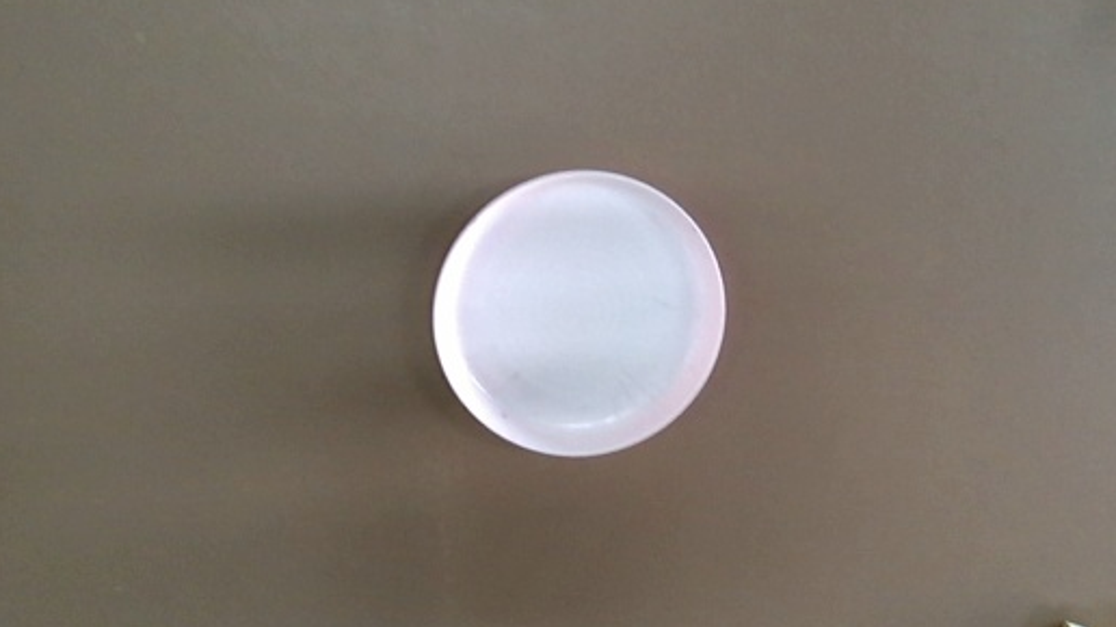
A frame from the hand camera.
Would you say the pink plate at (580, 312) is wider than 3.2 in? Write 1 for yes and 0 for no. 1
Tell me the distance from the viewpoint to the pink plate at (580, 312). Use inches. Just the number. 21.3
